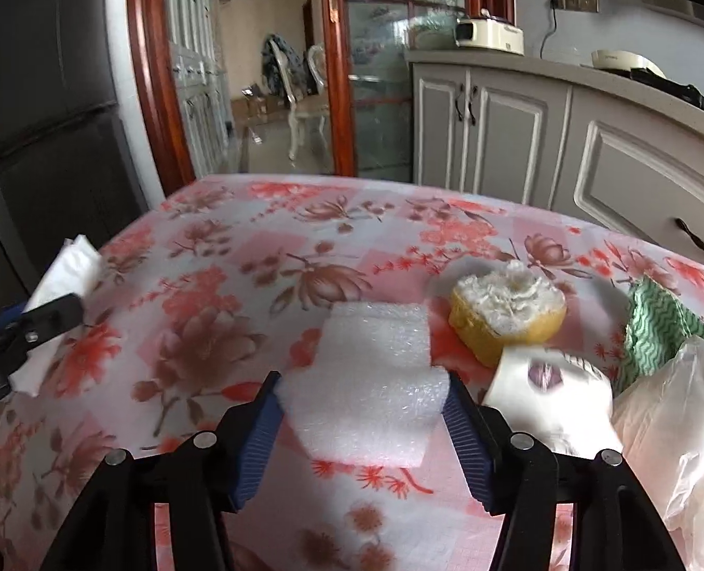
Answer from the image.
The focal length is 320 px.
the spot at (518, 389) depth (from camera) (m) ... 0.095
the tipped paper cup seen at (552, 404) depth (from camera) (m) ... 0.089
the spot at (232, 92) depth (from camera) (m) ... 4.271
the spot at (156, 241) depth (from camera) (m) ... 0.318
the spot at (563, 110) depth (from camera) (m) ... 0.505
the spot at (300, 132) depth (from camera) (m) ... 2.441
